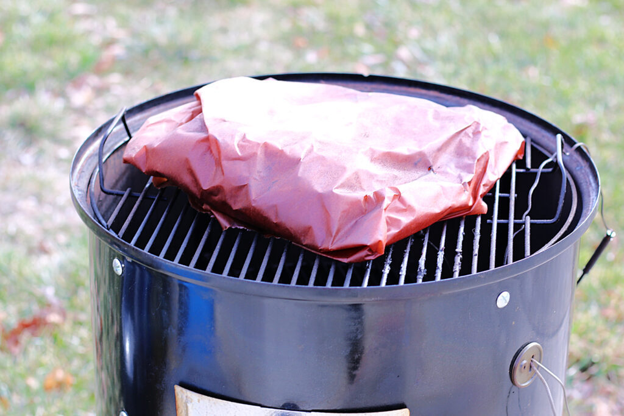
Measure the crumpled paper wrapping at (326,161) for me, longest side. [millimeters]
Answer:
340 mm
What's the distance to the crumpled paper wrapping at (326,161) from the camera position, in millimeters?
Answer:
906 mm
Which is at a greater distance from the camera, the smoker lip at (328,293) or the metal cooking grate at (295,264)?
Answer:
the metal cooking grate
